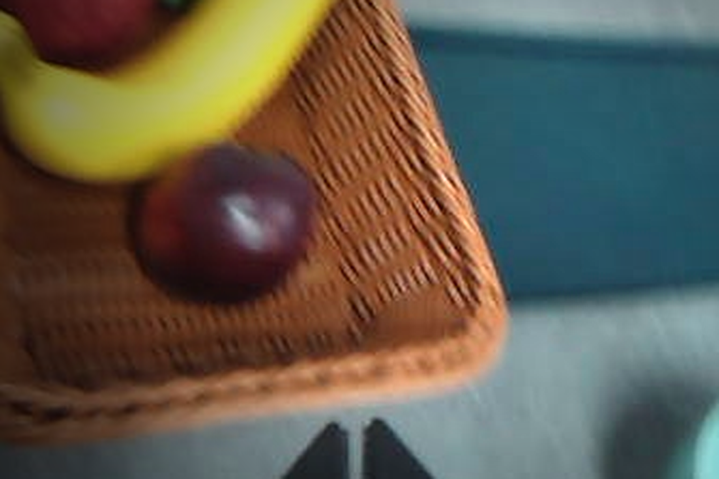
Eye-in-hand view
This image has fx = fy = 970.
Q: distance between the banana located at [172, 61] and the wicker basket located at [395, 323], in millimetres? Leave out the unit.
133

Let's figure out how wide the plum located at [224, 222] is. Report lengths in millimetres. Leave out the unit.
64

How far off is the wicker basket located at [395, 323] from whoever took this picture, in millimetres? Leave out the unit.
377

